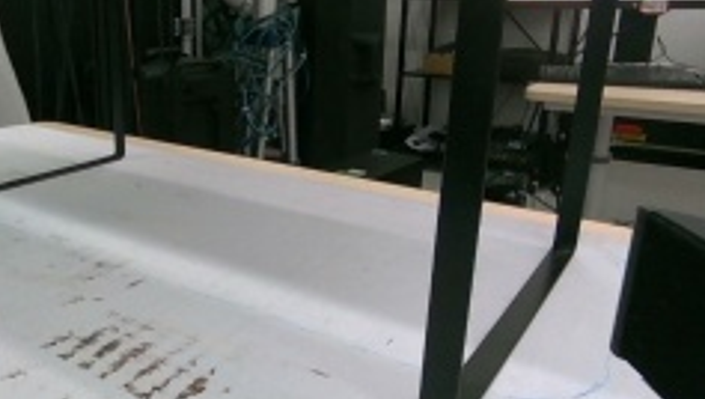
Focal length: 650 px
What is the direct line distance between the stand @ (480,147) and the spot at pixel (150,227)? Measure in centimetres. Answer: 25.3 cm
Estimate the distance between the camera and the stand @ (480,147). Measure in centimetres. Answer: 18.4 cm
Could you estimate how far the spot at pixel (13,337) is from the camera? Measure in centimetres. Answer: 24.6 cm
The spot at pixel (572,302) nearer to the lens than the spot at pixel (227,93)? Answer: yep
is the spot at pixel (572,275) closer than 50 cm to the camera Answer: yep
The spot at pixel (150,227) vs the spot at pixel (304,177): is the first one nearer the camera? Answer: yep
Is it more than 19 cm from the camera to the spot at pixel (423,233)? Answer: yep
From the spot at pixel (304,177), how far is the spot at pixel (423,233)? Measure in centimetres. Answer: 13.9 cm
